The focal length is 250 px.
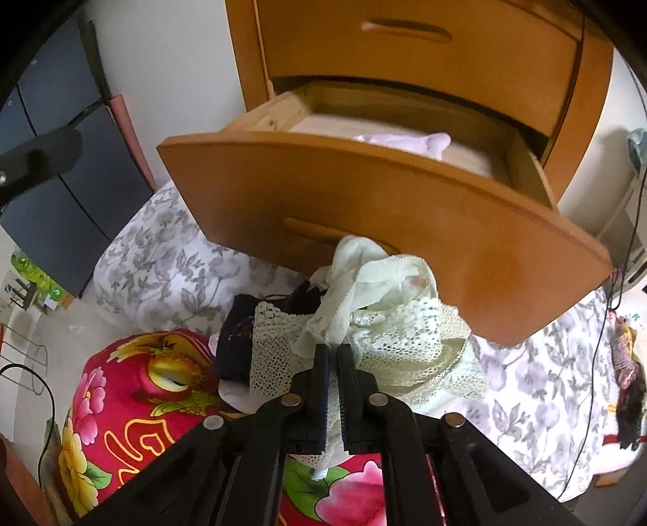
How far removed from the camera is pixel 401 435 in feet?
0.193

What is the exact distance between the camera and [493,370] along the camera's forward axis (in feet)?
0.972

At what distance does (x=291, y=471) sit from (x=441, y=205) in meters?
0.184

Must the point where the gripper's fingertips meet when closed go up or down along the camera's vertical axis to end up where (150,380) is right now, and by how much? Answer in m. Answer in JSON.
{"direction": "down", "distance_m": 0.036}

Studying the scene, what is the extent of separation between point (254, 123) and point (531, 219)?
312mm

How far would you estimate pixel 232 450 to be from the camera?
6.0 centimetres

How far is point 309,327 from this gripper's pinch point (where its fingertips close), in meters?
0.018

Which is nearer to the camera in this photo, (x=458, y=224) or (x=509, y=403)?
(x=458, y=224)

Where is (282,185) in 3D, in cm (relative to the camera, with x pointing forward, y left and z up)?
(16.4, 3.2, 7.0)

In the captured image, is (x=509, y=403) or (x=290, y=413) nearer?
(x=290, y=413)

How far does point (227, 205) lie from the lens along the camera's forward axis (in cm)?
21.0

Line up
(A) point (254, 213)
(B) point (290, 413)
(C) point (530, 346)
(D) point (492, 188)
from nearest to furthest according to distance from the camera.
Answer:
(B) point (290, 413) < (D) point (492, 188) < (A) point (254, 213) < (C) point (530, 346)

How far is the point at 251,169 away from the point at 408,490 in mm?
192

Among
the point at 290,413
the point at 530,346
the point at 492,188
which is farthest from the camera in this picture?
the point at 530,346

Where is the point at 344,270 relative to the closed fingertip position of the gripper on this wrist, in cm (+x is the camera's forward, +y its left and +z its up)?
(1.4, -0.8, 4.5)

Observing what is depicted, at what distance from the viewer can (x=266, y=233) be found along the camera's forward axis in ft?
0.734

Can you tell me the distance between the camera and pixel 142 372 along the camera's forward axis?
14.4 centimetres

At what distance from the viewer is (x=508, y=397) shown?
271 millimetres

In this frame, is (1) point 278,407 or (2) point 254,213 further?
(2) point 254,213

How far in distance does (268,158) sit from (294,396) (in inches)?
5.60

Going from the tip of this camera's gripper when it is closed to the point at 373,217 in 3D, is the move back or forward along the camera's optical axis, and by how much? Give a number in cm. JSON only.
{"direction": "forward", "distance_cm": 2.5}

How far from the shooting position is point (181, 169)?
190mm

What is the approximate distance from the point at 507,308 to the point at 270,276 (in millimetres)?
346

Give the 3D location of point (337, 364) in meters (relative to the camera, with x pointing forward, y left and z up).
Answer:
(0.107, -0.004, -0.036)

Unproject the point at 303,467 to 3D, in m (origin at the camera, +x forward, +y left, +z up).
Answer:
(0.125, 0.015, -0.116)

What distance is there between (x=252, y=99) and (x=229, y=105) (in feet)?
2.130

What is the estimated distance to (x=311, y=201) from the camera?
0.543 ft
